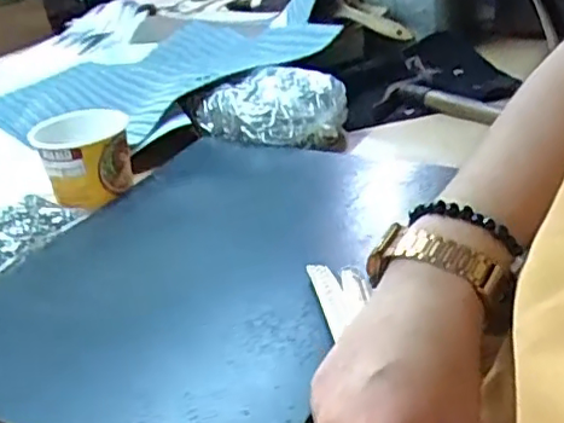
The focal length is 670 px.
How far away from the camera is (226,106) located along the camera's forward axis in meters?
0.761

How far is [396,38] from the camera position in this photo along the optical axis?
927mm

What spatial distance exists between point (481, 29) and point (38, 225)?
690 mm

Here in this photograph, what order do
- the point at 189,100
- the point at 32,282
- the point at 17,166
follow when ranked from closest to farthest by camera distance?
the point at 32,282 < the point at 189,100 < the point at 17,166

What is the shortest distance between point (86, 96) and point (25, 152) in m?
0.138

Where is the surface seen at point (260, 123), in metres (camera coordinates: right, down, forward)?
(-0.023, -0.094, 0.719)

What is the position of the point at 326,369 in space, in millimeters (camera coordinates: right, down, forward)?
(22, 76, 326)

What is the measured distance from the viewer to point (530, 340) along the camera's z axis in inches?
10.16

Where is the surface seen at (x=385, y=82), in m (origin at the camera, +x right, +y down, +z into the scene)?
(0.128, -0.158, 0.827)

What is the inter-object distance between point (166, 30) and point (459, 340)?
3.900ft

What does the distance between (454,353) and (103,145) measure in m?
0.435

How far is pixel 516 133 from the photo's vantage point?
0.373 m

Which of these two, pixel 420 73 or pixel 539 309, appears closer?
pixel 539 309

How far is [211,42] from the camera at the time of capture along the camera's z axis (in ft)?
3.808

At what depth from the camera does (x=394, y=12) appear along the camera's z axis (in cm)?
93.4

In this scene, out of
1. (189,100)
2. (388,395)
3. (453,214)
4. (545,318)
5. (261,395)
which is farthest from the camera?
(189,100)

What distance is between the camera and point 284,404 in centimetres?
39.4

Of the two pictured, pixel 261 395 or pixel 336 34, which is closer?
pixel 261 395

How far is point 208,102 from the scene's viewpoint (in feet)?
2.523

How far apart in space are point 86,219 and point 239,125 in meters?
0.204

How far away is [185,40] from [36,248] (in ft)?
1.913

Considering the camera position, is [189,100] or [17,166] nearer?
[189,100]

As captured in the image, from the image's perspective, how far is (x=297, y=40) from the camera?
90.4 cm
